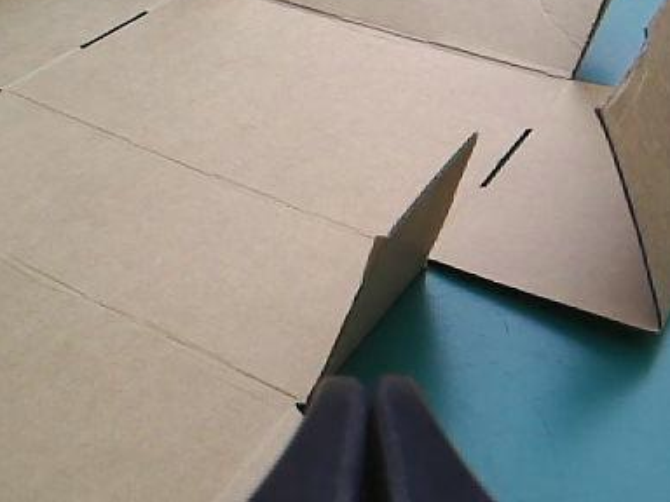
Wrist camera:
**How far away is the box at 185,131 from the hand's fingertips?**
~14.1 inches

